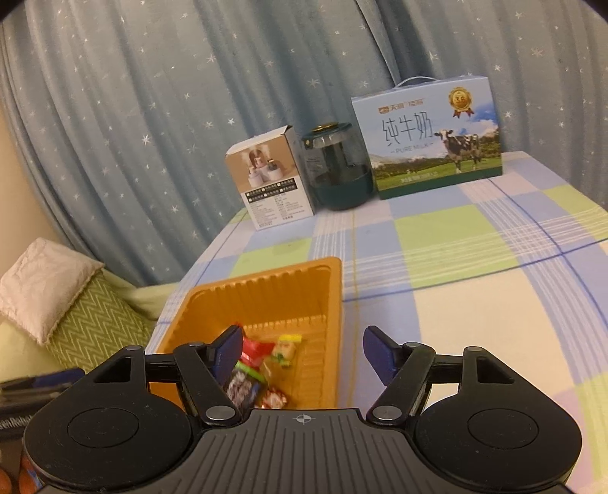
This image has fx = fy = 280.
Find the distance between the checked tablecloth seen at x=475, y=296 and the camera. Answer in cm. About 28.0 centimetres.
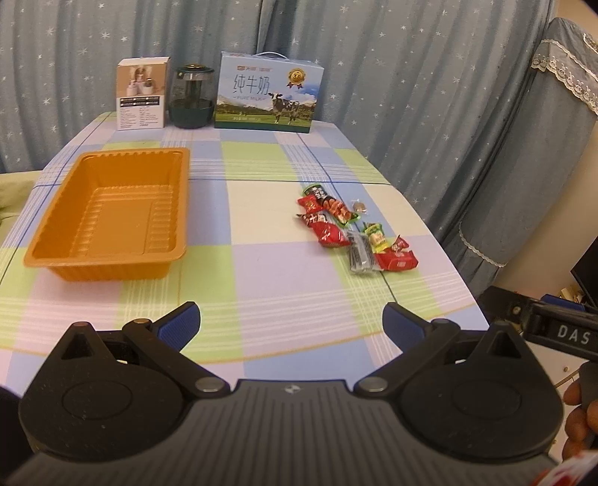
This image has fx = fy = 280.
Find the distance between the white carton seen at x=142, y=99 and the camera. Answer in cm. About 58.4 centimetres.
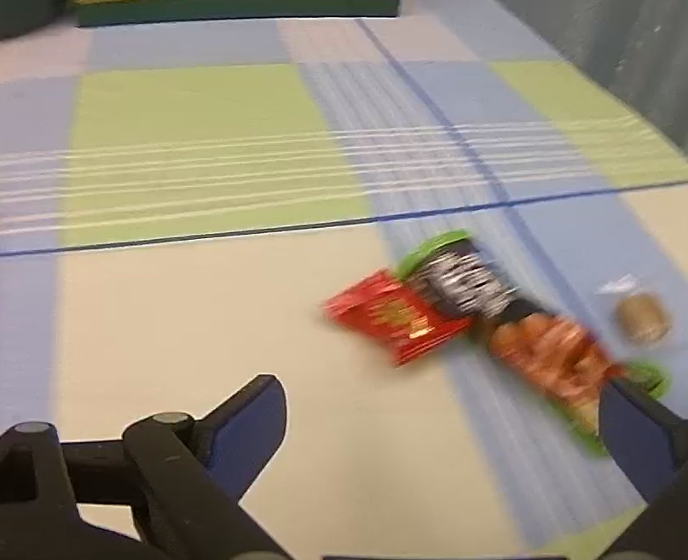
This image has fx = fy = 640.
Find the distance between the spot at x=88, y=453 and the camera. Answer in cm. About 9.5 centimetres.
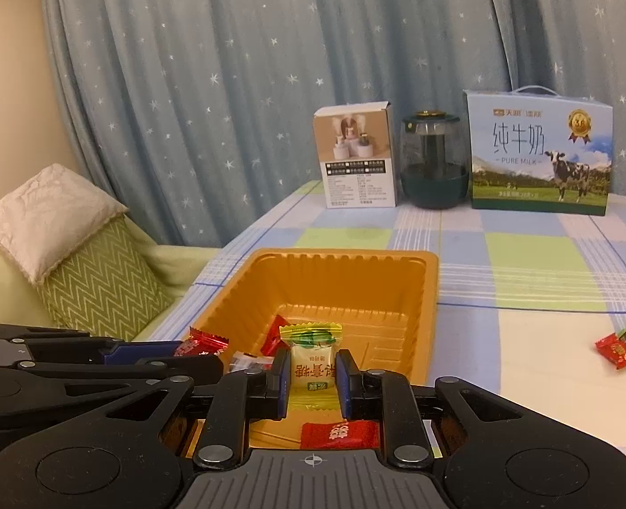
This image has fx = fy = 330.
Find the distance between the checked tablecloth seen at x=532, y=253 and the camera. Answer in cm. About 39.8 centimetres.
